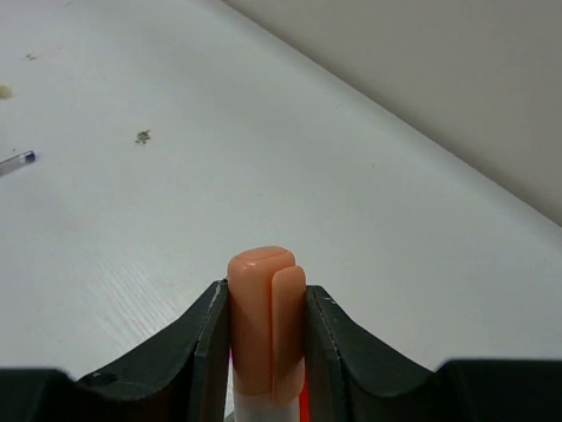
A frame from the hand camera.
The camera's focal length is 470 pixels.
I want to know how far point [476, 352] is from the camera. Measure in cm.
37.2 centimetres
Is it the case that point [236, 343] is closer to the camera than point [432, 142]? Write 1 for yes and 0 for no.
1
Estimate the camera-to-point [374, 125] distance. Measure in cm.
55.0 centimetres
